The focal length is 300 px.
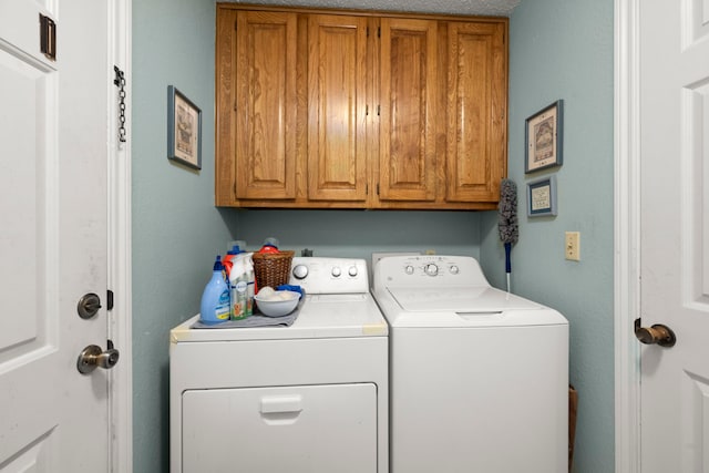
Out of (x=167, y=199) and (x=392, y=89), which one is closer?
(x=167, y=199)

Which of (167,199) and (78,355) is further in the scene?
(167,199)

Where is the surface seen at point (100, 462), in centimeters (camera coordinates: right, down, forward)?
(-70, 63, 83)

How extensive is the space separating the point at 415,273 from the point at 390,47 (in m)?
1.22

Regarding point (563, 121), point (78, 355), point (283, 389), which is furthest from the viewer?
point (563, 121)

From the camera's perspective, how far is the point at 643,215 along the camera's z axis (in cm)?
92

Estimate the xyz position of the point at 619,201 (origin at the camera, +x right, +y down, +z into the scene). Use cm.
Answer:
(86, -12, 97)

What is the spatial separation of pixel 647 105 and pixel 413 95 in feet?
3.23

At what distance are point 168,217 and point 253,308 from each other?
0.47 meters

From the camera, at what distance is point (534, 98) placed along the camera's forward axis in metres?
1.43

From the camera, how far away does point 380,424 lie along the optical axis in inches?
40.4

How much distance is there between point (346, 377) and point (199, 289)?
0.86 meters

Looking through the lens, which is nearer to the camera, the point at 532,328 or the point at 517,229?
the point at 532,328

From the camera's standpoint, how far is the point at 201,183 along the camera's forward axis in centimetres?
142

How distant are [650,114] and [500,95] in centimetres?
87

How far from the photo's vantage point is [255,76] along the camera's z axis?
1.55 meters

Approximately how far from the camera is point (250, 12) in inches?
61.3

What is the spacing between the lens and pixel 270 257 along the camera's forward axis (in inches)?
51.6

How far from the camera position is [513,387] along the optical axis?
1.06 meters

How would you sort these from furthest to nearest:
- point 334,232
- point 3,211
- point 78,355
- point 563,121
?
point 334,232
point 563,121
point 78,355
point 3,211

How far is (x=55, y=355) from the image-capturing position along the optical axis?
0.69 m

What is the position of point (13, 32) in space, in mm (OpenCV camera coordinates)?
(-672, -402, 590)

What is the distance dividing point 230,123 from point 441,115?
3.68 feet
